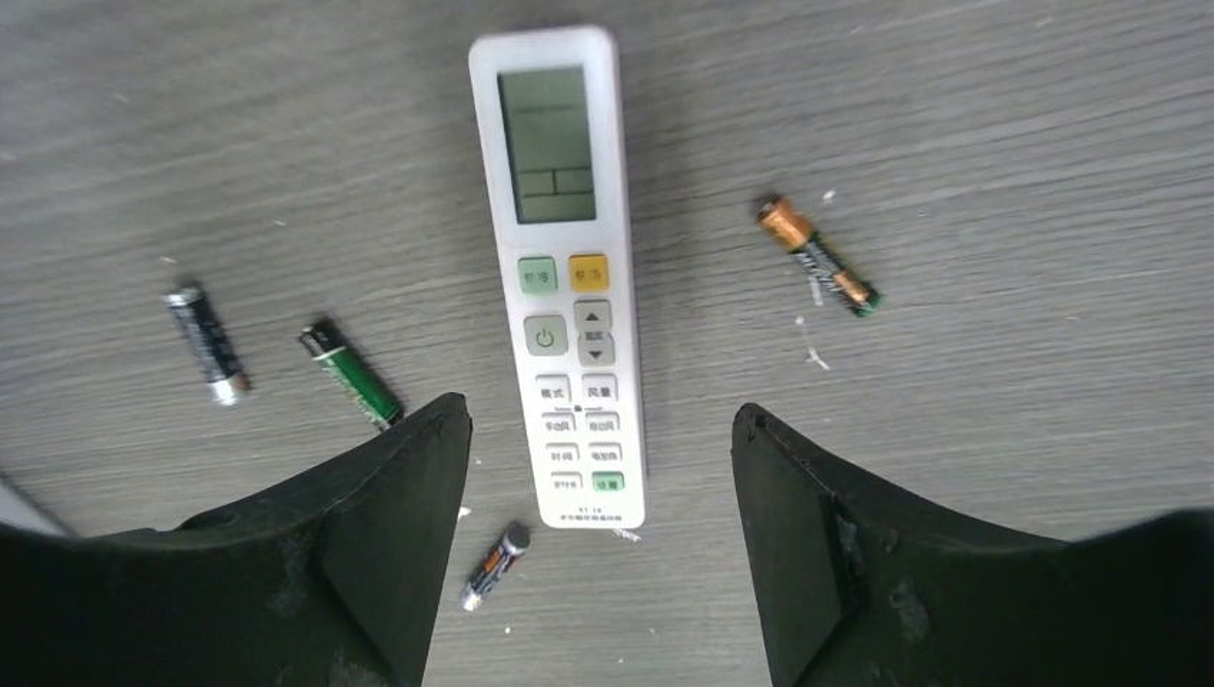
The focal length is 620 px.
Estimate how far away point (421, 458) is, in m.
0.112
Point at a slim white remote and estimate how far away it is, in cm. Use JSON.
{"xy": [546, 72], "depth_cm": 14.7}
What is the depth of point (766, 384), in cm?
19.8
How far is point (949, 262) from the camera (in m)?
0.176
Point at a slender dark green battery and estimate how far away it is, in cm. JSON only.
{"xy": [322, 339], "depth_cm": 20.3}
